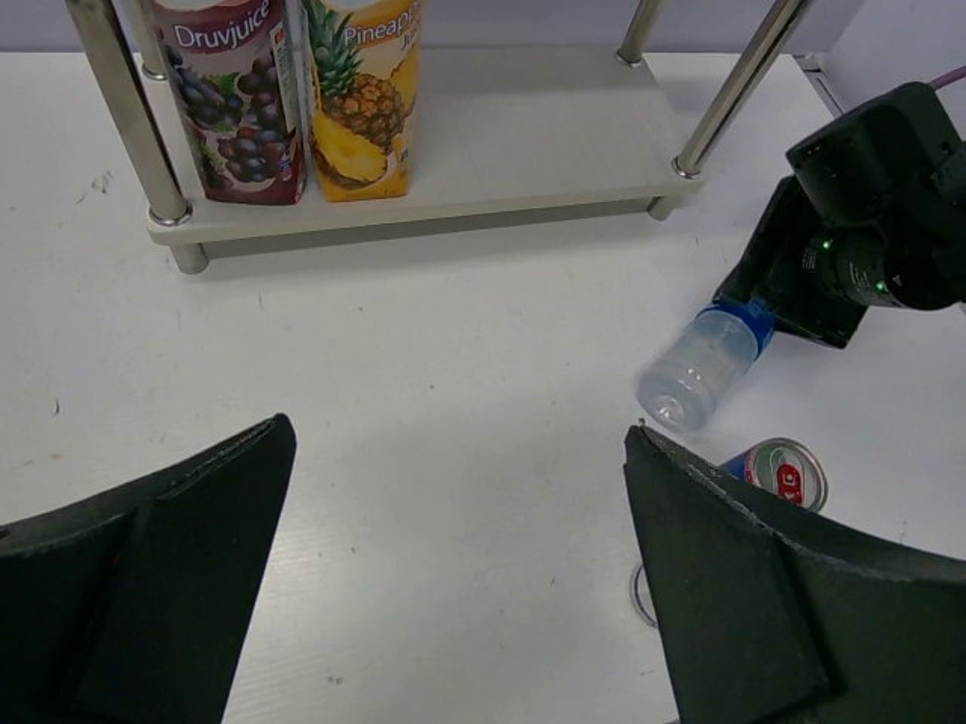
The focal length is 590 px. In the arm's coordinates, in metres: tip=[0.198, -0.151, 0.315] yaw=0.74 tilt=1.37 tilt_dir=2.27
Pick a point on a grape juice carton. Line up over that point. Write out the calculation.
Grape juice carton: at (230, 46)
Going straight down, the gripper lands at: (383, 588)
Error right in the picture ~ -0.122 m
Error up in the picture ~ 0.258 m
Picture right, in the arm's axes = (cos(yaw), sin(yaw)) = (cos(0.74), sin(0.74)) = (0.738, 0.674)
Picture up, in the arm's axes = (-sin(yaw), cos(yaw)) = (-0.674, 0.738)
Move = error right * picture right + error up * picture up = -0.122 * (0.738, 0.674) + 0.258 * (-0.674, 0.738) = (-0.264, 0.108) m
New position = tip + move = (0.198, -0.151) + (-0.264, 0.108) = (-0.066, -0.043) m
Distance to move = sqrt((-0.264)**2 + 0.108**2) = 0.285 m
Lined up to begin with (within 0.02 m)? 0.285 >= 0.02, so no
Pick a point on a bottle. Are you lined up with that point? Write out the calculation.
Bottle: at (682, 388)
Going straight down, the gripper lands at: (383, 588)
Error right in the picture ~ 0.224 m
Error up in the picture ~ 0.156 m
Picture right, in the arm's axes = (cos(yaw), sin(yaw)) = (cos(0.74), sin(0.74)) = (0.738, 0.674)
Picture up, in the arm's axes = (-sin(yaw), cos(yaw)) = (-0.674, 0.738)
Move = error right * picture right + error up * picture up = 0.224 * (0.738, 0.674) + 0.156 * (-0.674, 0.738) = (0.060, 0.266) m
New position = tip + move = (0.198, -0.151) + (0.060, 0.266) = (0.258, 0.115) m
Distance to move = sqrt(0.060**2 + 0.266**2) = 0.273 m
Lined up (within 0.02 m)? 0.273 >= 0.02, so no
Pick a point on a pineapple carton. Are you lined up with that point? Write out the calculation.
Pineapple carton: at (359, 41)
Going straight down, the gripper lands at: (383, 588)
Error right in the picture ~ -0.052 m
Error up in the picture ~ 0.278 m
Picture right, in the arm's axes = (cos(yaw), sin(yaw)) = (cos(0.74), sin(0.74)) = (0.738, 0.674)
Picture up, in the arm's axes = (-sin(yaw), cos(yaw)) = (-0.674, 0.738)
Move = error right * picture right + error up * picture up = -0.052 * (0.738, 0.674) + 0.278 * (-0.674, 0.738) = (-0.226, 0.170) m
New position = tip + move = (0.198, -0.151) + (-0.226, 0.170) = (-0.028, 0.019) m
Distance to move = sqrt((-0.226)**2 + 0.170**2) = 0.283 m
Lined up (within 0.02 m)? 0.283 >= 0.02, so no
